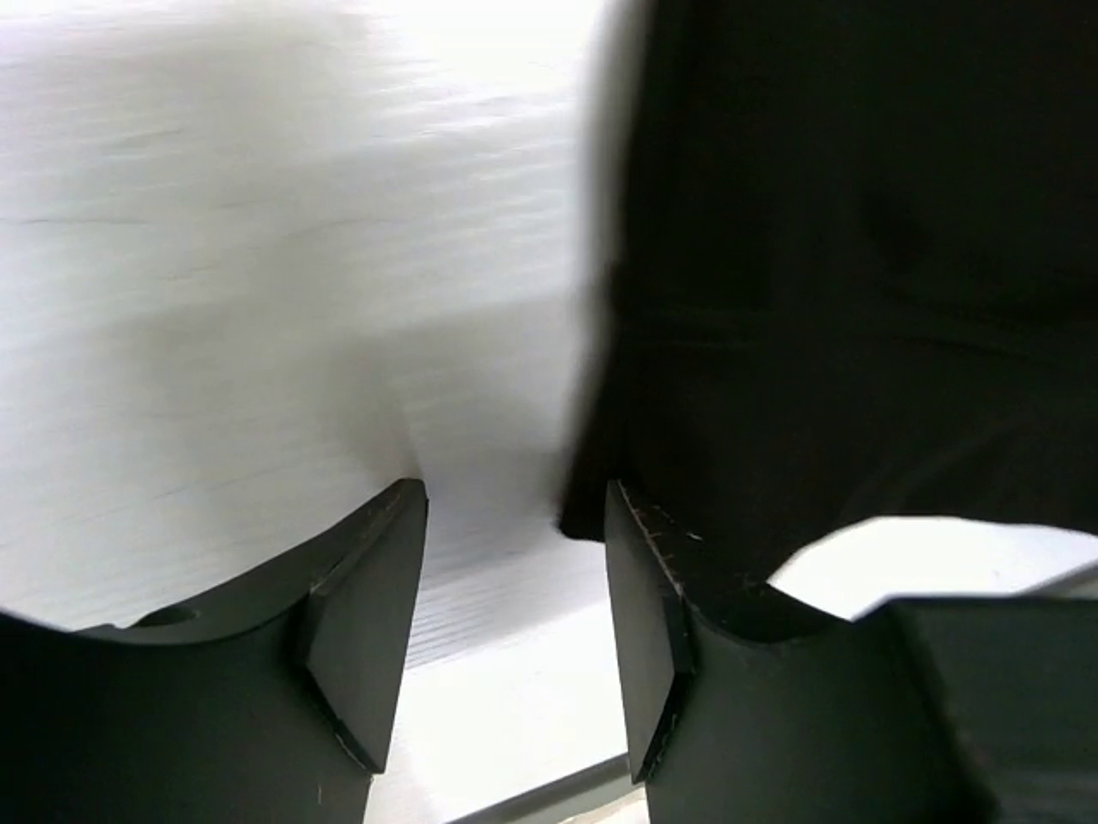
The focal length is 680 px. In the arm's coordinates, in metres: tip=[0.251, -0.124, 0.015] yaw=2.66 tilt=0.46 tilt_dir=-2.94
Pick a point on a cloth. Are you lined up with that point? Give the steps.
Cloth: pixel (826, 260)
Where the gripper would land: (501, 474)
Offset right in the image ≈ 0.074 m
Offset up in the image ≈ 0.044 m
Image right, in the arm's axes = (cos(yaw), sin(yaw)) = (cos(2.66), sin(2.66)) = (-0.886, 0.463)
Image up, in the arm's axes = (-sin(yaw), cos(yaw)) = (-0.463, -0.886)
Move = offset right * image right + offset up * image up = 0.074 * (-0.886, 0.463) + 0.044 * (-0.463, -0.886) = (-0.086, -0.005) m
Target = tip + move = (0.251, -0.124) + (-0.086, -0.005) = (0.165, -0.129) m
Distance to move = sqrt((-0.086)^2 + (-0.005)^2) = 0.086 m
Lined up (within 0.02 m)? 0.086 >= 0.02, so no
